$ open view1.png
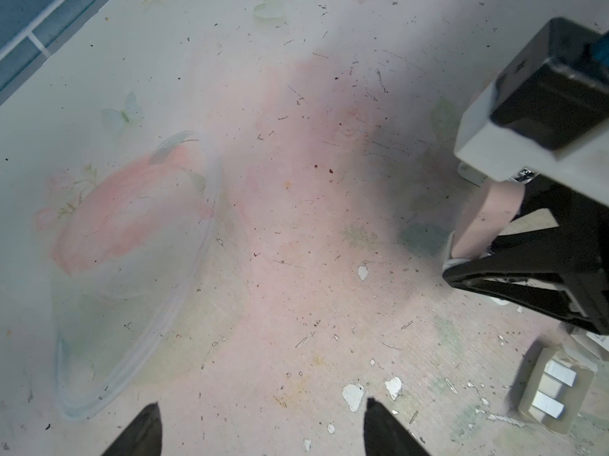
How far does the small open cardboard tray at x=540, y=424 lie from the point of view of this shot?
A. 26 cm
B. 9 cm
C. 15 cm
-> A.
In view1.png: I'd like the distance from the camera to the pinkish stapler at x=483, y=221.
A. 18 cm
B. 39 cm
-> A.
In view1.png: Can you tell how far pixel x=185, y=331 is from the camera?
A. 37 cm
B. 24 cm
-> B.
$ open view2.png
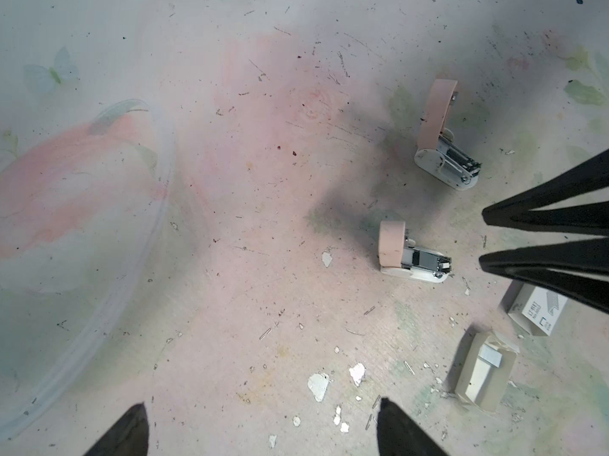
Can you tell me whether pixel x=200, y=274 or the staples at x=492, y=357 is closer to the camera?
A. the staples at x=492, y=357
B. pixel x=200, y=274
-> B.
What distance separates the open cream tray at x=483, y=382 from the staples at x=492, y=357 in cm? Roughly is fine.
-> 2 cm
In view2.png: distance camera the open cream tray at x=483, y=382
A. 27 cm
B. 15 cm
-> A.
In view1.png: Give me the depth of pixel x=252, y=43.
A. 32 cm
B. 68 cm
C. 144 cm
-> A.
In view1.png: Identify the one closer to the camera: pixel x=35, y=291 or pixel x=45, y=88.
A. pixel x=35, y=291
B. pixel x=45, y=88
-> A.
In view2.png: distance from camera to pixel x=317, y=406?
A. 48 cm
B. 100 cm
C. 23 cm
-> C.
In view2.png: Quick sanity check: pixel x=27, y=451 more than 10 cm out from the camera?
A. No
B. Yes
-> B.
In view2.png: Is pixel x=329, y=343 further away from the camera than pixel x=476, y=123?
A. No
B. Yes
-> A.
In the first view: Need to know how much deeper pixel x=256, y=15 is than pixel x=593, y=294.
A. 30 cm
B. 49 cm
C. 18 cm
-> C.
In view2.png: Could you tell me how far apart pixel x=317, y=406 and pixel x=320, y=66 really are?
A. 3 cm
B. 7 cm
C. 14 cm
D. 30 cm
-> D.
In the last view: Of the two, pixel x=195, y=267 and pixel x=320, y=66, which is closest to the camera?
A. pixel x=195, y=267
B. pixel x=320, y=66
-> A.
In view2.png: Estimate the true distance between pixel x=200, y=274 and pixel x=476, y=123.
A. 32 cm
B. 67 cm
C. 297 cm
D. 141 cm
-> A.
